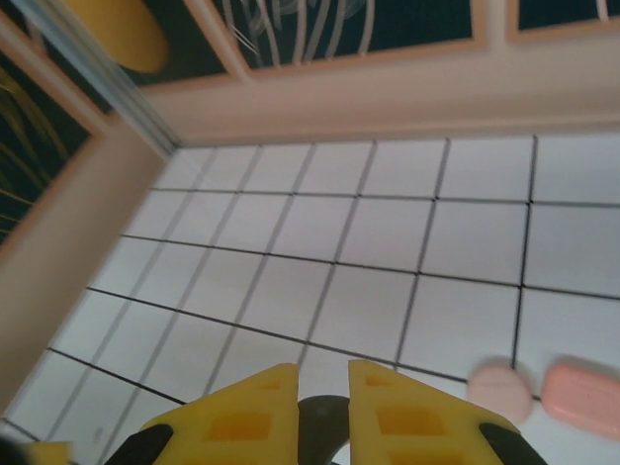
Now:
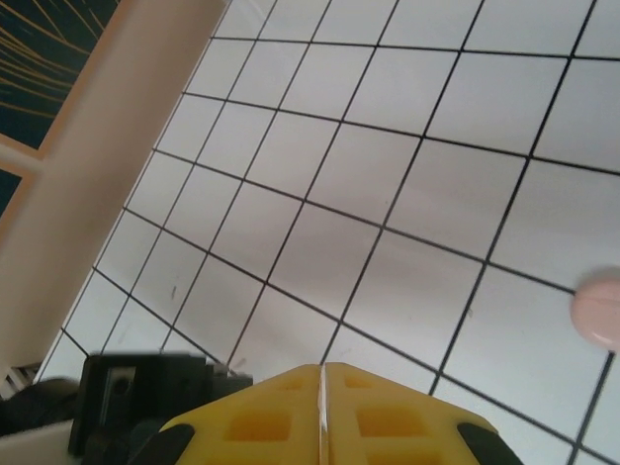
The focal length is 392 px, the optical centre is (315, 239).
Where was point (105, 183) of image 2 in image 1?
[30, 324]
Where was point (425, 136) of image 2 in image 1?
[337, 262]
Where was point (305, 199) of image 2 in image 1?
[235, 324]
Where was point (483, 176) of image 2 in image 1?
[384, 291]
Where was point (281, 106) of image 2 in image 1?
[216, 244]
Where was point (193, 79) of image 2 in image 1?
[132, 224]
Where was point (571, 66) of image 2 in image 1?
[437, 206]
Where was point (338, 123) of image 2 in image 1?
[262, 255]
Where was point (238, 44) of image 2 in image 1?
[175, 194]
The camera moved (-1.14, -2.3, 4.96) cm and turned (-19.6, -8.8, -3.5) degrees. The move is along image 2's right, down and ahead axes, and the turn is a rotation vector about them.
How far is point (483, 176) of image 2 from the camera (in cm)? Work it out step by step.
Match in image 1: (384, 291)
Lens distortion: small
With the camera's turn undone = (384, 291) rotated by (19.6, 8.8, 3.5) degrees = (451, 161)
Parallax in x = 451 - 483 = -32 px
Pixels from centre = 451 - 315 = 136 px
Depth = (focal length · move right - pixels from centre · move ahead) / parallax = (392 · (-1.14) - 136 · 4.96) / (-32) = (-446.88 - 674.56) / (-32) = -1121.44 / (-32) = 35.0 cm
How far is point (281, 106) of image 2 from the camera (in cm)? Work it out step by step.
Match in image 1: (216, 244)
Lens distortion: small
With the camera's turn undone = (216, 244) rotated by (19.6, 8.8, 3.5) degrees = (279, 102)
Parallax in y = 102 - 106 = -4 px, too small to triangulate
Depth by eye ≈ 49.6 cm
